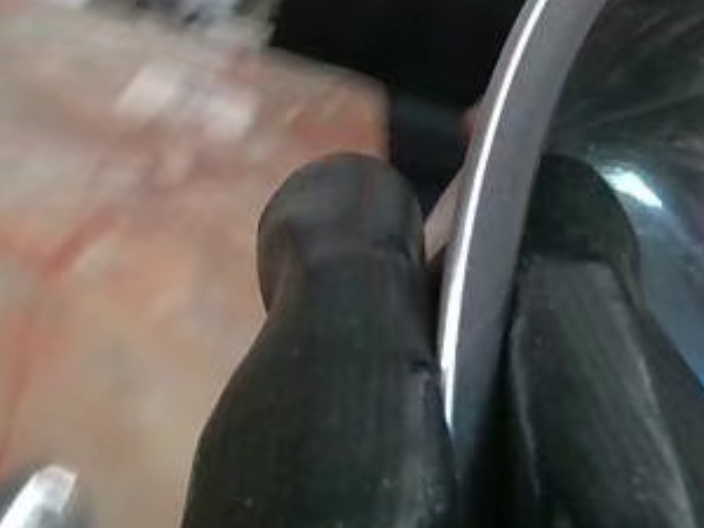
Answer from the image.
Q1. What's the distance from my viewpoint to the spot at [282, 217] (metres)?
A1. Roughly 0.088 metres.

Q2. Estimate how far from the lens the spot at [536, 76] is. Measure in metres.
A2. Somewhere near 0.080 metres.

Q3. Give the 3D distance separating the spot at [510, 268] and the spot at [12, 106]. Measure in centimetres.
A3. Close to 57.6 centimetres.

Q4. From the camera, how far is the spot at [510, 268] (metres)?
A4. It's about 0.074 metres away.

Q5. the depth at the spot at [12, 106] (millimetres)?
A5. 593 millimetres from the camera.

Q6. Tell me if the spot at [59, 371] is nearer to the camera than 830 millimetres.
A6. Yes

